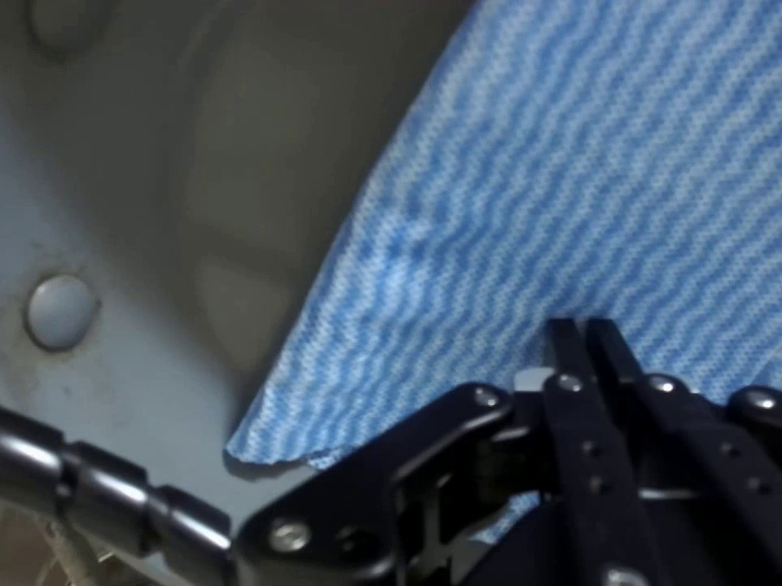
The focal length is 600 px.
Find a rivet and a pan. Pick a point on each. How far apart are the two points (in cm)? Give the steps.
Rivet: at (62, 312), depth ≈ 12.0 cm
Pan: at (127, 194), depth ≈ 12.8 cm
Gap across the image ≈ 2.7 cm
Depth gap = 12.8 - 12.0 = 0.8 cm
Distance = √(gap across the image² + depth gap²) = √(2.7² + 0.8²) = 2.8 cm
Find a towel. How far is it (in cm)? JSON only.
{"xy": [680, 188], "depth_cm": 14.0}
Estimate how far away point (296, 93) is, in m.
0.131
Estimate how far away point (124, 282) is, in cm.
13.4
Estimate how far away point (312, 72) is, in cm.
13.0
